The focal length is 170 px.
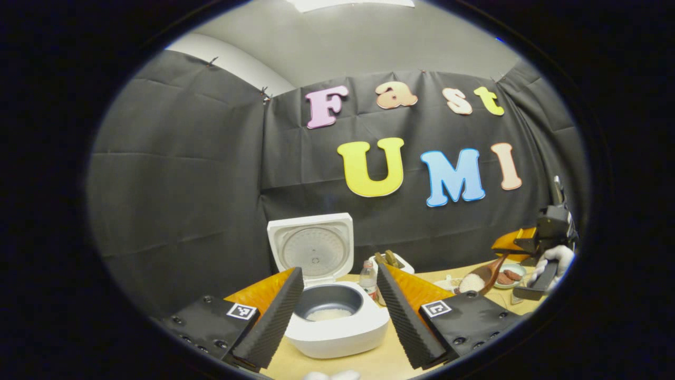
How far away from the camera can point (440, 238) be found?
745 mm

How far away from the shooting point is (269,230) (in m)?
0.440

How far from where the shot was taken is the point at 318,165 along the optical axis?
3.069 feet

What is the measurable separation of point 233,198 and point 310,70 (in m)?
2.368

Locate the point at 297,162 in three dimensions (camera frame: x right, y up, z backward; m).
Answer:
(-0.243, 0.201, -0.967)

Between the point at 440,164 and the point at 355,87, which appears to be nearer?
the point at 440,164

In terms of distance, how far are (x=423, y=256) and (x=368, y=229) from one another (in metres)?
0.364

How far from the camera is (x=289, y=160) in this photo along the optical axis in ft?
3.216

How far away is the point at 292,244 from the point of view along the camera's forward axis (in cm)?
47.4

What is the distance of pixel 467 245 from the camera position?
69.2 centimetres

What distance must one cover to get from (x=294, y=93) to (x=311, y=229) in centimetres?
110.7

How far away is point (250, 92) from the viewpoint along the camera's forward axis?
2.961ft

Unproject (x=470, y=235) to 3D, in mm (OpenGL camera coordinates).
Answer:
(727, -272, -687)

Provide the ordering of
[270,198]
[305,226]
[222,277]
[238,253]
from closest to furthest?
[305,226] → [222,277] → [238,253] → [270,198]

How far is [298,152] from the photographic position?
0.971 meters

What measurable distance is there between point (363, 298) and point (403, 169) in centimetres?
69.1

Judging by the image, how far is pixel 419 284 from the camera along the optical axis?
0.096 meters

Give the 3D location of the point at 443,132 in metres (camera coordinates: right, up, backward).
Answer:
(0.572, 0.369, -0.733)

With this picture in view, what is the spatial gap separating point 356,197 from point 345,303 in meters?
0.581

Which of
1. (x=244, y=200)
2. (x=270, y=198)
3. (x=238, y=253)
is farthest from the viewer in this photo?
(x=270, y=198)

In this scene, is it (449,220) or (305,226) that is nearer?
(305,226)

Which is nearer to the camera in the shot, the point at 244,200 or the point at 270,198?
the point at 244,200

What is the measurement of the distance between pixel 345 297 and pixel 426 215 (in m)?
0.587
